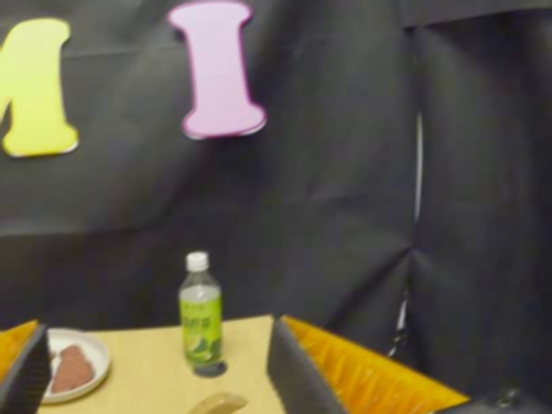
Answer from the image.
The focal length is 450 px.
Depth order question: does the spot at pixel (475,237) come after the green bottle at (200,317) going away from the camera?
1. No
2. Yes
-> 2
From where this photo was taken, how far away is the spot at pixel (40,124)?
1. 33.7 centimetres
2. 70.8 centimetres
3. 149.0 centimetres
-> 2
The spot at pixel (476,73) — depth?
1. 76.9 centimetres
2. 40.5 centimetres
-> 1
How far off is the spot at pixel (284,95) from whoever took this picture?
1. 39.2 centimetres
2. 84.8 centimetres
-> 2
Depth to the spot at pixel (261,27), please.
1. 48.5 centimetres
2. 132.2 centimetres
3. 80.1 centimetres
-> 3
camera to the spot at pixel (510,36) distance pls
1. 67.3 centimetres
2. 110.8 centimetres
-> 1
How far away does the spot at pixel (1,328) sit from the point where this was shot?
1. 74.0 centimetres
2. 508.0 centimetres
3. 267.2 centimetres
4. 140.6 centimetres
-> 1
